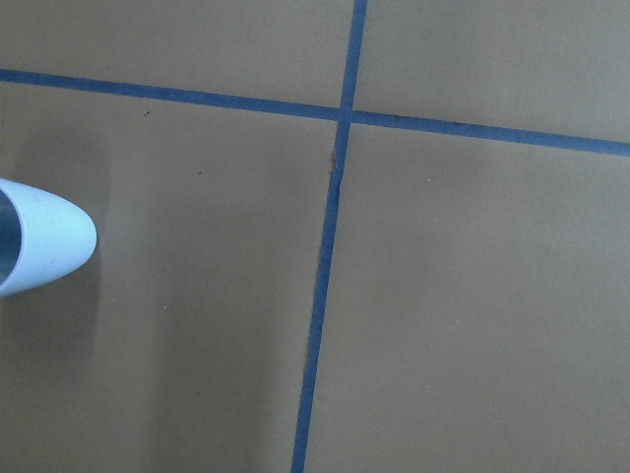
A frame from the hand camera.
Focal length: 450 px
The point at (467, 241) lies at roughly 36 cm from the camera.
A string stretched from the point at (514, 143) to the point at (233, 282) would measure 25 cm.
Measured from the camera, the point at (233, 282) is 37 cm away.
